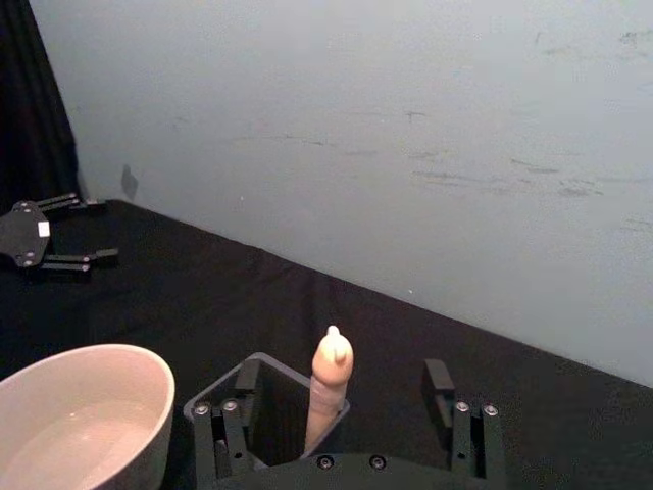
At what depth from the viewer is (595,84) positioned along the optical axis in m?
0.31

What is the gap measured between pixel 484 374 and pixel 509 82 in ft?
0.86

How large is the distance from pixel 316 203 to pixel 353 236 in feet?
0.22

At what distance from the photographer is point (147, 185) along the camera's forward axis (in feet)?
2.52

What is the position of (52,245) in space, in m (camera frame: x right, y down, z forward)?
(-0.247, 0.000, 0.363)

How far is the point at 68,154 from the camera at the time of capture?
89.6 centimetres

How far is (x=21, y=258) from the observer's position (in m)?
0.33

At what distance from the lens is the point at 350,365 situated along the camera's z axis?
0.17m

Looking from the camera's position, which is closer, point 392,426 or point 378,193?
point 392,426

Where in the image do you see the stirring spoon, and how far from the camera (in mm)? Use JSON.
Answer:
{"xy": [330, 382], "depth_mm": 165}

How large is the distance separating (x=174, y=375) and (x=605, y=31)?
1.500ft

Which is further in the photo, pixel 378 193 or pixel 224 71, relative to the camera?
pixel 224 71

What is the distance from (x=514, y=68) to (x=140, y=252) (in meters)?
0.55

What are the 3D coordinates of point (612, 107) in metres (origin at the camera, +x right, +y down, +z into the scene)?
(0.224, -0.107, 0.309)

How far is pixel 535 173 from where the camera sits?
1.177 ft

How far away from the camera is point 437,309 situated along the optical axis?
18.66 inches

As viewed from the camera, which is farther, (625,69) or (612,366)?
(612,366)

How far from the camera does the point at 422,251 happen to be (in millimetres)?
457
